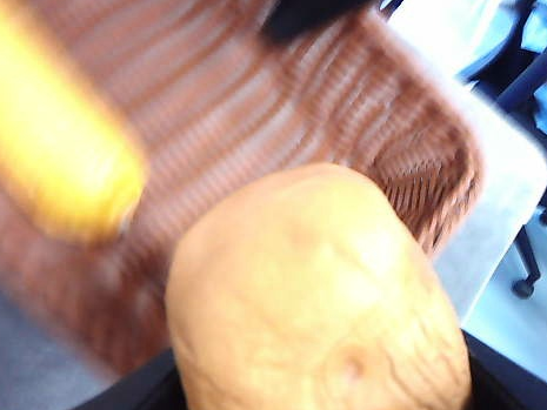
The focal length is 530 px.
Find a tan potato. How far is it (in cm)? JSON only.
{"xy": [320, 353], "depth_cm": 10.8}
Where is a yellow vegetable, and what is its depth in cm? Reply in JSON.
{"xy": [26, 116], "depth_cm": 21.4}
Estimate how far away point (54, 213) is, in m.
0.220
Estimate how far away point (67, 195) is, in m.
0.216
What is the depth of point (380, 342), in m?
0.109
